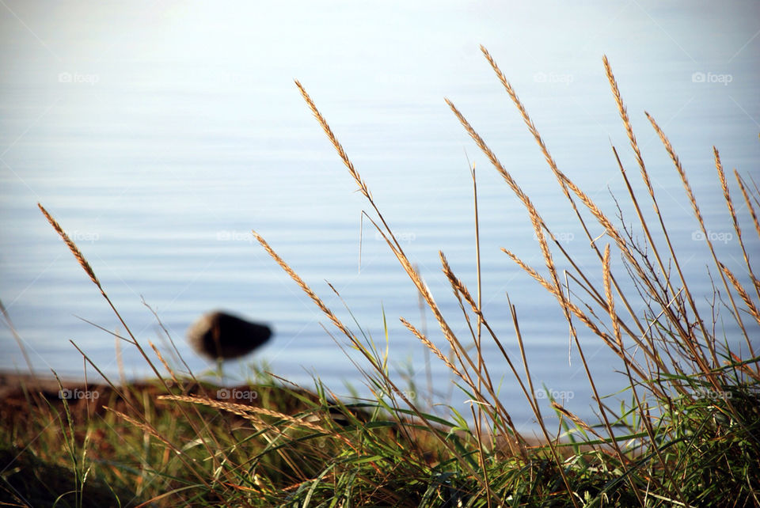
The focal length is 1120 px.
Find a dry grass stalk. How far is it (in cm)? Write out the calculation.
Pixel: (709, 245)
Edges: (650, 115), (716, 364)
Apparent size = sqrt((716 - 650)^2 + (364 - 115)^2) = 258 px
Real size ≈ 63.2 cm
Distance = focal length * real size / apparent size = 1120 * 63.2 / 258 = 274.4 cm
